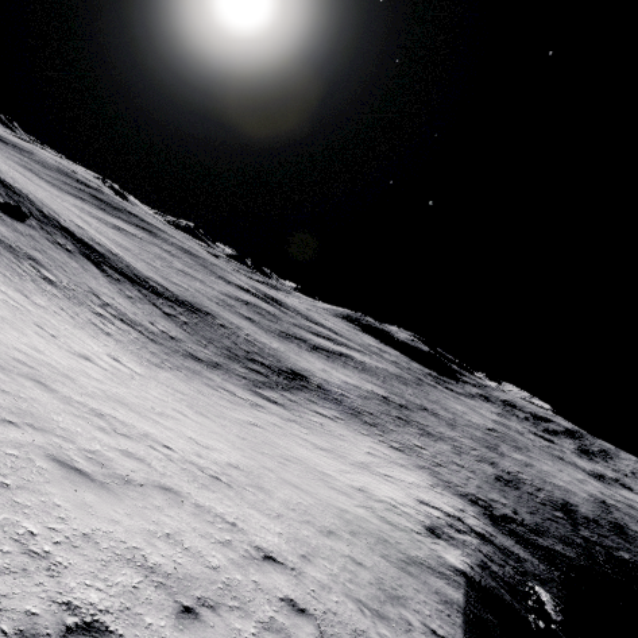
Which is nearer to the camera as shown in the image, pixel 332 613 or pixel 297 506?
pixel 332 613

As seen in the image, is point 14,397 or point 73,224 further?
point 73,224

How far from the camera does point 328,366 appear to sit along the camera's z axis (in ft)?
206

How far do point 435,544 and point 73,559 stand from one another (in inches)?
643

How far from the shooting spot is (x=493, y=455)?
181 feet

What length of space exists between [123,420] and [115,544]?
18.6 feet

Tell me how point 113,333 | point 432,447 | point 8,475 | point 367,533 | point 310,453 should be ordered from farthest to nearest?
point 432,447 > point 113,333 > point 310,453 > point 367,533 > point 8,475

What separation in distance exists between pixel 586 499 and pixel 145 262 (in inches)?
2490

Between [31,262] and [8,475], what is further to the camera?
[31,262]

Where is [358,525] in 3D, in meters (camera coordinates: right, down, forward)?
(1.22, 6.49, 13.67)

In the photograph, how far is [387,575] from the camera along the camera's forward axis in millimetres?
10994

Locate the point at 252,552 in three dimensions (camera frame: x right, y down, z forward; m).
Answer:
(-1.13, 3.98, 7.42)

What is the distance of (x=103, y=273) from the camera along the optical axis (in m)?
36.8

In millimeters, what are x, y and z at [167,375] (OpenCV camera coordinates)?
(-7859, 2959, 22457)

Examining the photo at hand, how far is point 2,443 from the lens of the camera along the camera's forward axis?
5.97m

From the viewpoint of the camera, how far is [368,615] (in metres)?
8.21

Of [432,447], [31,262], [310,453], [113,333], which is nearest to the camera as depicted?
[310,453]

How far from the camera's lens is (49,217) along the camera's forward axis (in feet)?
129

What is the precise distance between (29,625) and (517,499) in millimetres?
45487

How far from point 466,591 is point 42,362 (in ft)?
48.5

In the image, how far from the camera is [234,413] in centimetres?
2259

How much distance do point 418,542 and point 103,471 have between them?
43.1 ft

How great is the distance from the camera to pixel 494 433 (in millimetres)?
73894
